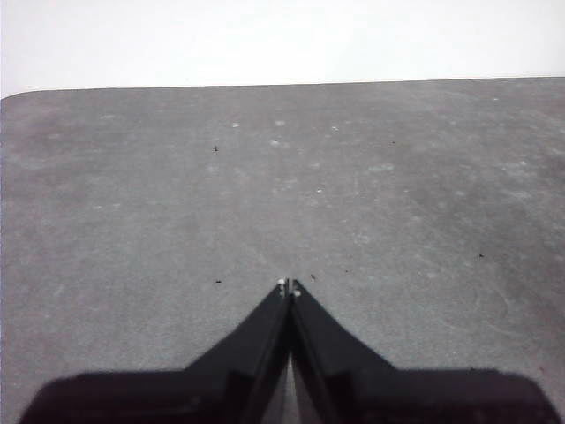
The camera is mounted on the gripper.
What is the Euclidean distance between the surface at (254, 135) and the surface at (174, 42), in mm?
Roughly 272 mm.
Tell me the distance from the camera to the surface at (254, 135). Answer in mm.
Roughly 554 mm.
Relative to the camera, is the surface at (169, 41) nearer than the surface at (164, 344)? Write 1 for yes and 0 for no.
0
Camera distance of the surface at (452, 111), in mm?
Roughly 650 mm.
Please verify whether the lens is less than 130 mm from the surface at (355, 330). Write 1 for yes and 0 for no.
0
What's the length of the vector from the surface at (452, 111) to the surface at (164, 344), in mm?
Roughly 576 mm.
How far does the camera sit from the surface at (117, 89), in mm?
Roughly 715 mm.
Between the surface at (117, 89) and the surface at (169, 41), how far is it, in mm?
Roughly 127 mm.
